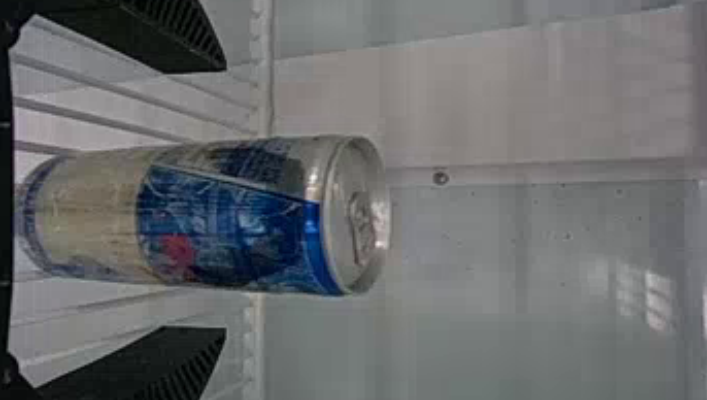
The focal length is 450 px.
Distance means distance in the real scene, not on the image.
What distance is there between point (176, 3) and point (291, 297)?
0.234m

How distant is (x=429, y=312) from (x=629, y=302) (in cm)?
12.0

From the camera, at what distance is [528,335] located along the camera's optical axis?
0.268m

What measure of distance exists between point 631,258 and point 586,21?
14.0 centimetres

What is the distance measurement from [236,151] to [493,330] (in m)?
0.207

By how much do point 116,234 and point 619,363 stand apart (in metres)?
0.263

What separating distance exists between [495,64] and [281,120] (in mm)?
154

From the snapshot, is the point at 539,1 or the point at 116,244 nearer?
the point at 116,244

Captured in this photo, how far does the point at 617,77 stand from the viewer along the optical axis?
24.0 centimetres

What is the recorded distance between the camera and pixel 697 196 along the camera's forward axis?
235 mm

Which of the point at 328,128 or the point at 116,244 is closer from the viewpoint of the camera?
the point at 116,244

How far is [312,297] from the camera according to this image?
1.076 ft

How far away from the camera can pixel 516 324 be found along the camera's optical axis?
0.891ft

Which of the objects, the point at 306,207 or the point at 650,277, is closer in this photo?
the point at 306,207

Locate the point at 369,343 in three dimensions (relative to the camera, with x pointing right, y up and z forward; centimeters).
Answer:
(1.2, -9.9, 30.9)

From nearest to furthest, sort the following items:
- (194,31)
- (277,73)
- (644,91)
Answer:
(194,31) < (644,91) < (277,73)

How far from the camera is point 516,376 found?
270 millimetres

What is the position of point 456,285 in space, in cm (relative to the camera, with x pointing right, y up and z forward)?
(6.8, -5.6, 28.8)

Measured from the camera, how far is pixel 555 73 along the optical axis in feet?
0.833

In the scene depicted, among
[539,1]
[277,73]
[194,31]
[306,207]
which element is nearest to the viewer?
[306,207]

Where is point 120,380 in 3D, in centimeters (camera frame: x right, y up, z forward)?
(-6.4, -5.0, 12.7)

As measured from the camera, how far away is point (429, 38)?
30.6cm

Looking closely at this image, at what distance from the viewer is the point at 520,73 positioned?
26.2cm
